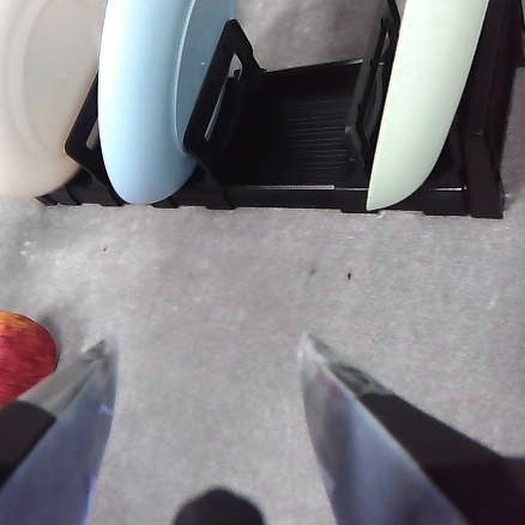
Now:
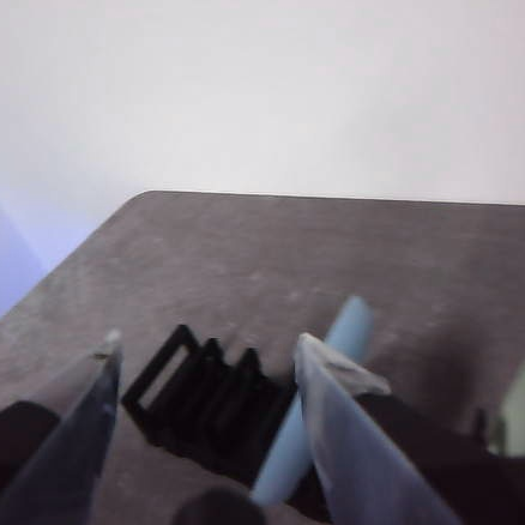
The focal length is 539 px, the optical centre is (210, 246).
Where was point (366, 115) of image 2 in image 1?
out of view
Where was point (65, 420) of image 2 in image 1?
on the gripper
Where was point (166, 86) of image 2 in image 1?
out of view
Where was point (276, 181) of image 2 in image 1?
out of view
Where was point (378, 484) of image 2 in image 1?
on the gripper
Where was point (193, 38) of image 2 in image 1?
out of view
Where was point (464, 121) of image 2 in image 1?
out of view
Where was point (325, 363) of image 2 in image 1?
on the gripper
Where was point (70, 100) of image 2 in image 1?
out of view
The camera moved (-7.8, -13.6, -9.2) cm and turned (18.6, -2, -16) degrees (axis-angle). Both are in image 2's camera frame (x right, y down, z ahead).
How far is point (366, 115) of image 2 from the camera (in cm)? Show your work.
In image 1: out of view, so can't triangulate
Estimated depth ≈ 76.0 cm
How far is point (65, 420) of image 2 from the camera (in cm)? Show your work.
In image 1: it moves with the camera, so can't triangulate
Estimated depth ≈ 9.0 cm
